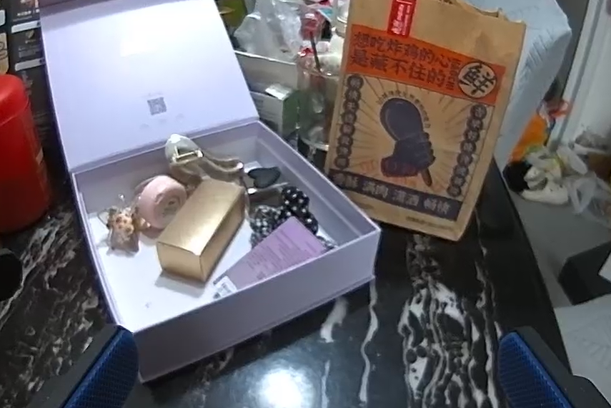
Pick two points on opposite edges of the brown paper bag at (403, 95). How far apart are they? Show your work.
Actual size ≈ 14.9 cm
Opposite edges: (341, 79), (501, 122)
Apparent size = √((501 − 341)² + (122 − 79)²) = 166 px
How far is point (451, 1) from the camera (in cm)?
34.6
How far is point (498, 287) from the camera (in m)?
0.396
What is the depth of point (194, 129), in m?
0.465
